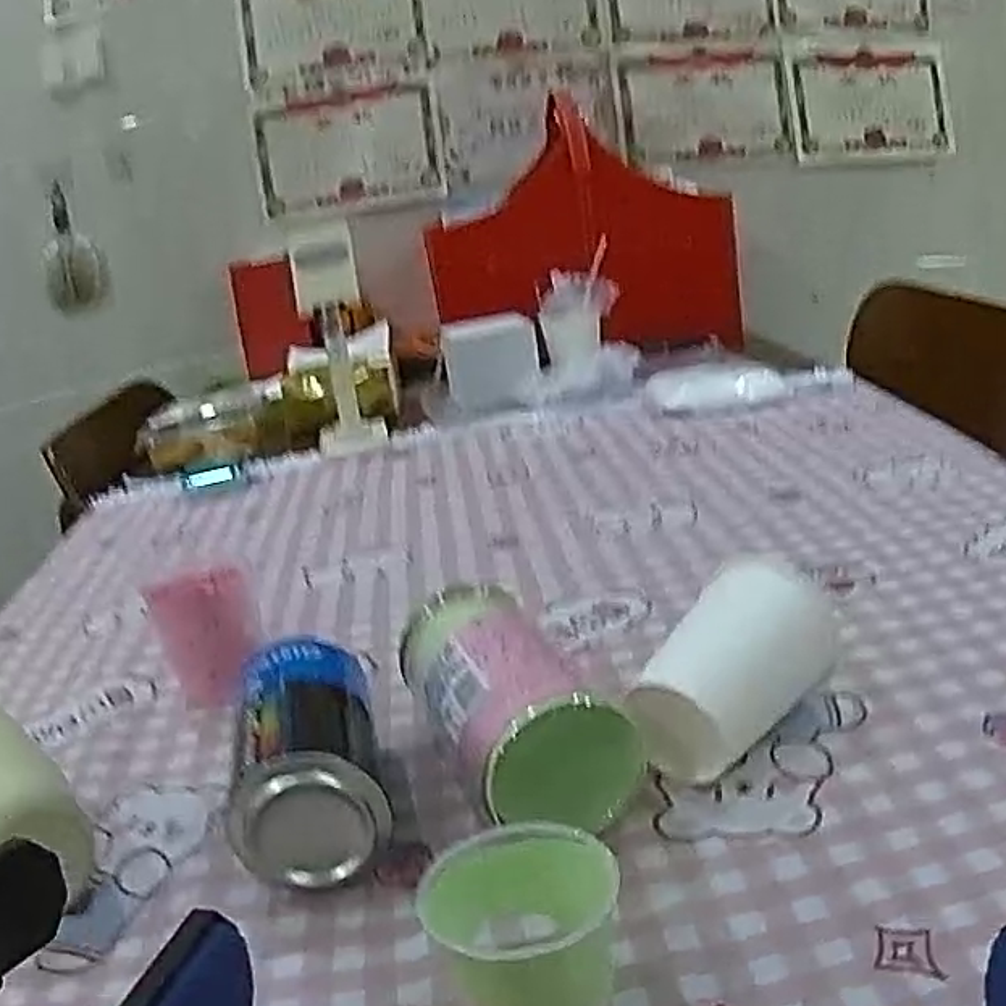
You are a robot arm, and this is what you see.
Q1. Scanning the picture left to right like English text, which would you reach first, the pink cup at [201, 616] or the white paper cup at [758, 645]?
A1. the pink cup

Q2. If a robot mixed up left and right and fetched what it thought was the left one of the white paper cup at [758, 645] and the pink cup at [201, 616] in this image, which would it bring, the pink cup at [201, 616] or the white paper cup at [758, 645]?
A2. the white paper cup

